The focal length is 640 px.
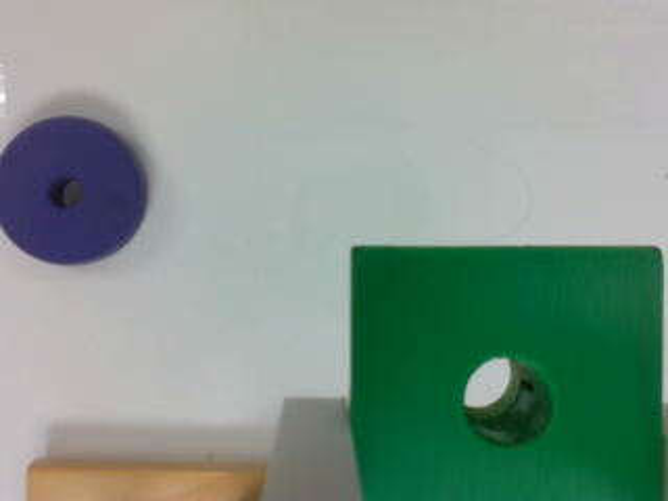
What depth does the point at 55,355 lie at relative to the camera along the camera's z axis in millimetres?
352

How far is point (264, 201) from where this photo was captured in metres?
0.352

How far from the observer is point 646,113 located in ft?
1.169

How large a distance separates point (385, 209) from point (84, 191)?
16.0 cm

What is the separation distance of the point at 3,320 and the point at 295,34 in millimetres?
223

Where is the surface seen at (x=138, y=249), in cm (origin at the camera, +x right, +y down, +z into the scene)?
(-10.8, 0.0, 35.1)

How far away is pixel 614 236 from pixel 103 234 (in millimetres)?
277

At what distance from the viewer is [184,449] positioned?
0.353m

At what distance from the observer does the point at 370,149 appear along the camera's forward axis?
353mm

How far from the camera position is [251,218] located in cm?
35.2

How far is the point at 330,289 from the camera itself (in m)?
0.354

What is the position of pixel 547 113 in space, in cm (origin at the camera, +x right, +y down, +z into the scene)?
(11.7, -7.5, 35.5)

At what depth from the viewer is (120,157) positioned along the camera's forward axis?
33.8 centimetres

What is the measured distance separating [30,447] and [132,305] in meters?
0.095

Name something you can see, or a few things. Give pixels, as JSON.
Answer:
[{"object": "flat purple ring", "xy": [72, 191]}]
